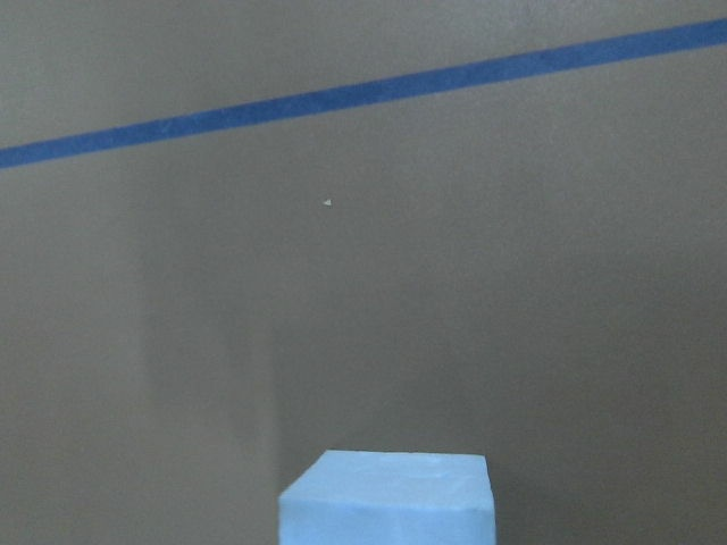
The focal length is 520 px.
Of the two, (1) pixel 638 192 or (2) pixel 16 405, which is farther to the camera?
(2) pixel 16 405

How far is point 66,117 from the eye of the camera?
24.5cm

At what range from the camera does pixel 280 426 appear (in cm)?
21.5

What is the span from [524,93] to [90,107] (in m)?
0.194

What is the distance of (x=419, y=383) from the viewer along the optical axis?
0.676 ft

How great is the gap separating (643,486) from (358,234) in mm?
142

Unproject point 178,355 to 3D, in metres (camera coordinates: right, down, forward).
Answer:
(-0.079, 0.037, 0.225)

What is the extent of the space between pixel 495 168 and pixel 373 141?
0.051 metres

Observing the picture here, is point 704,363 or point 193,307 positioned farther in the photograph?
point 193,307

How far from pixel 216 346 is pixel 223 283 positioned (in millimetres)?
27

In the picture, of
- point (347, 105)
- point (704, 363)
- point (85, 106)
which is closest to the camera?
point (704, 363)

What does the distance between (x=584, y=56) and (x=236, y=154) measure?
5.82 inches

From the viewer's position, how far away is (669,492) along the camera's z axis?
0.614 feet

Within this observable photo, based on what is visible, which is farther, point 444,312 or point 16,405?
point 16,405

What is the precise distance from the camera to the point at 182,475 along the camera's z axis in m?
0.220

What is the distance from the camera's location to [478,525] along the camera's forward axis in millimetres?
139

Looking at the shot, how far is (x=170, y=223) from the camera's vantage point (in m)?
0.231

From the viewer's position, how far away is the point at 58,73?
0.248 m

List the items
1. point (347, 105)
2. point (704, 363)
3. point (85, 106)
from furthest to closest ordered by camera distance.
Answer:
point (85, 106) → point (347, 105) → point (704, 363)

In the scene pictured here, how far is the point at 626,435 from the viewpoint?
0.191 meters

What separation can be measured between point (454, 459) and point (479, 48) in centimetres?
16.2

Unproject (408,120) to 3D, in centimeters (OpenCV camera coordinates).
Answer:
(1.8, -6.2, 21.6)

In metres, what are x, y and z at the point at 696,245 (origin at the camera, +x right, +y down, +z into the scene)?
(0.123, -0.009, 0.193)
